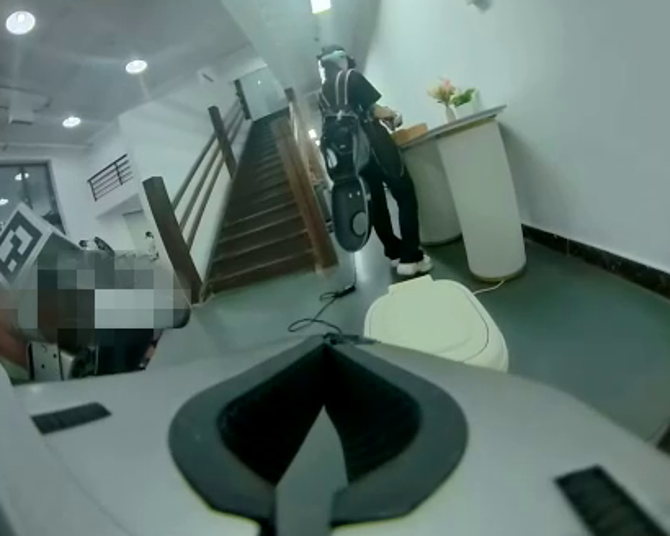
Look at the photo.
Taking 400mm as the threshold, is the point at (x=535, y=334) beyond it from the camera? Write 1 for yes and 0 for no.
1
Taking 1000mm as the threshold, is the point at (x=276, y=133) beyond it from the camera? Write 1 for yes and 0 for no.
1
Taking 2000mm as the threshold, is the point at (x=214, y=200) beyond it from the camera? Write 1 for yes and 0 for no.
1
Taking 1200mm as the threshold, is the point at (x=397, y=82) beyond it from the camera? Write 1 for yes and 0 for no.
1
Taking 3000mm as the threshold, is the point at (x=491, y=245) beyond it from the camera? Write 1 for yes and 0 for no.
0
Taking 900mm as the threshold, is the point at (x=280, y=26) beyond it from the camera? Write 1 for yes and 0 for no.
1
